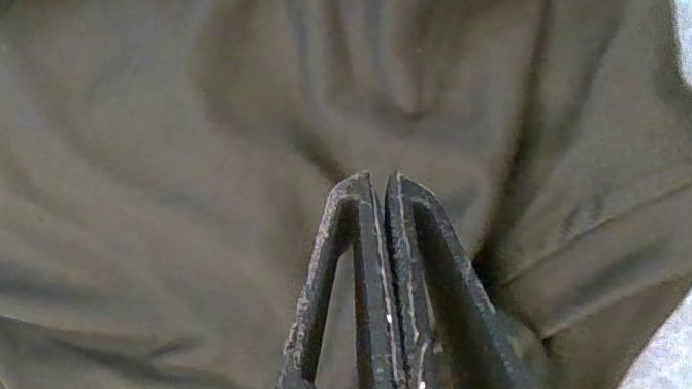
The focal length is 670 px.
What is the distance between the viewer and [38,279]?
0.707ft

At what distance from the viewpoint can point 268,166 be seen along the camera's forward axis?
0.186 meters

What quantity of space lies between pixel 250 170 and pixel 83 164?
0.178ft

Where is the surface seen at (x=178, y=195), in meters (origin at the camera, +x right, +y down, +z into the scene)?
(-0.050, 0.000, 0.194)

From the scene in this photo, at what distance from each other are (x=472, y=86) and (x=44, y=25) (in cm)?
12.6

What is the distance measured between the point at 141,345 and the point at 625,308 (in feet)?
0.467

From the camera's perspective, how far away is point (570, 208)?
16.0cm

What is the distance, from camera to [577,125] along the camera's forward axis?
0.530 ft

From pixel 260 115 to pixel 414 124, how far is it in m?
0.043

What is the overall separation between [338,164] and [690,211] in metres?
0.086

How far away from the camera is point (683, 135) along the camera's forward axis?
150mm

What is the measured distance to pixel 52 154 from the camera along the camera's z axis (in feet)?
0.660

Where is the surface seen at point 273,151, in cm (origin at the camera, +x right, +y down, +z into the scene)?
(-2.0, -1.2, 18.5)

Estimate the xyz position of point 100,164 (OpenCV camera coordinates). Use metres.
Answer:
(-0.074, -0.009, 0.198)

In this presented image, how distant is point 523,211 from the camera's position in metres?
0.166

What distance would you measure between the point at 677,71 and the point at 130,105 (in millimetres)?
142

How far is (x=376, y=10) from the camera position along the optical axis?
17.1 centimetres

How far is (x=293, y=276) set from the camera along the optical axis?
0.194 metres
